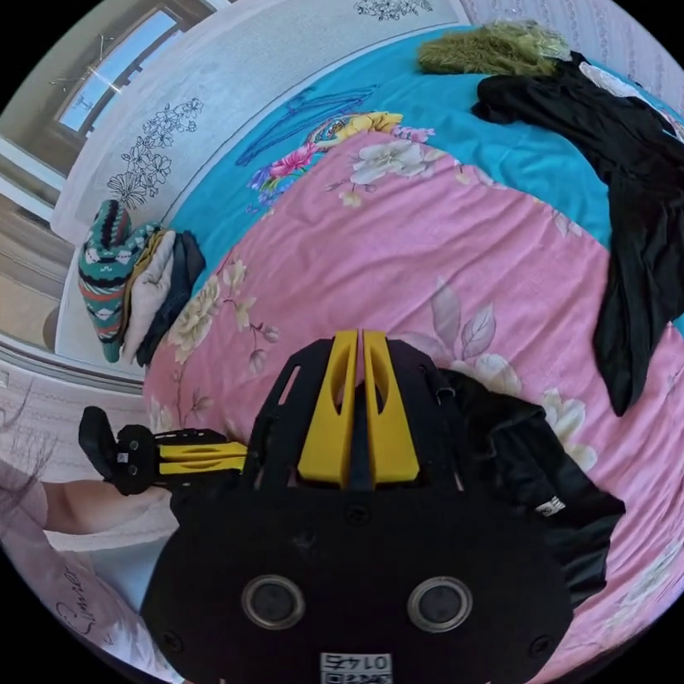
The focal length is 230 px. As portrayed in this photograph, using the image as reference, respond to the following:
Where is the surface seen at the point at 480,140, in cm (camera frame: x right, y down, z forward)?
(21.1, -31.5, 23.6)

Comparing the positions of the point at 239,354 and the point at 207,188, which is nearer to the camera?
the point at 239,354

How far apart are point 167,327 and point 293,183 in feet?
1.551

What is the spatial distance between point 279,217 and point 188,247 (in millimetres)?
369

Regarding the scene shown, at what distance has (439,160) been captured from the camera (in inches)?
10.27

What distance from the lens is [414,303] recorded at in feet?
0.783

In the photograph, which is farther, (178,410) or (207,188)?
(207,188)

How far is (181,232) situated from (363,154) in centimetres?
67.3

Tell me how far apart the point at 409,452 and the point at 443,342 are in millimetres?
176

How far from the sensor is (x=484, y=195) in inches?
8.90

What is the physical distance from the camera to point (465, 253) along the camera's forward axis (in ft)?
0.730

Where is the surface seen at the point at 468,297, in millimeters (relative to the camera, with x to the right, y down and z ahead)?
(128, -45, 212)

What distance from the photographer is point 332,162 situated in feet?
1.193

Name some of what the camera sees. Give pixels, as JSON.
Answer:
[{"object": "blue sheet", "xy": [532, 149]}]

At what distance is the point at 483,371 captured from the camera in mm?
193

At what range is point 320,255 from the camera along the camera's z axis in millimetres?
312

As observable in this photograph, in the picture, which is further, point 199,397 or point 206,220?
point 206,220

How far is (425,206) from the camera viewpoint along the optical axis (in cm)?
25.5
